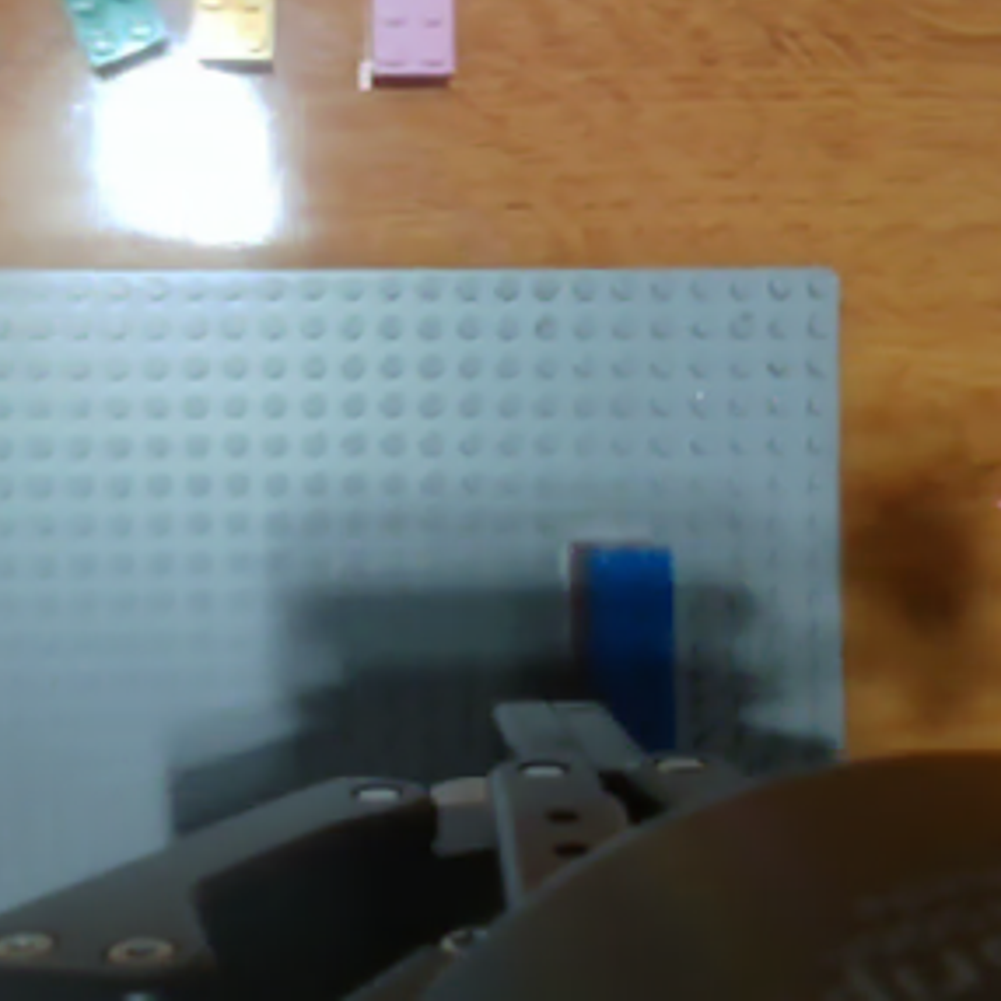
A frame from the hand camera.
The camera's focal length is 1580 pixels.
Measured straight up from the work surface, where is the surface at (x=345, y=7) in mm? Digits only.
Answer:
0
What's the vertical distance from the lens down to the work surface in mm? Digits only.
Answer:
322
